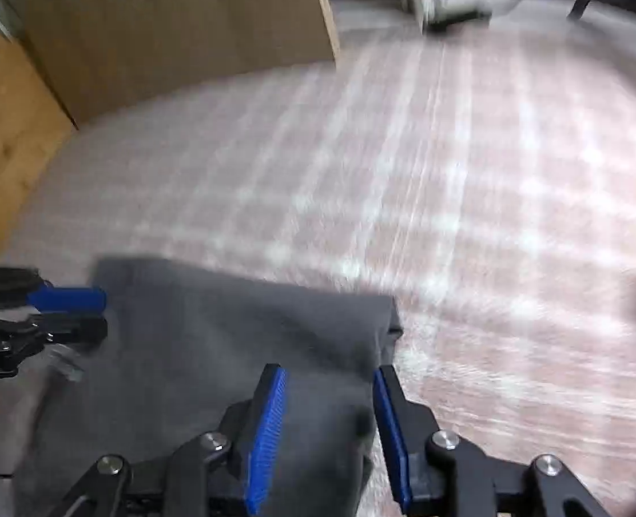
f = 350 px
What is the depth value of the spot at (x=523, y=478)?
Approximately 6.0 centimeters
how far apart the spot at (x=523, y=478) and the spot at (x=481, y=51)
Approximately 35.7 centimeters
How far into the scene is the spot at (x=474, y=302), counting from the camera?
Approximately 17.2 centimeters
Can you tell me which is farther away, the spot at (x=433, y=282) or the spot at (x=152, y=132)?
The spot at (x=152, y=132)
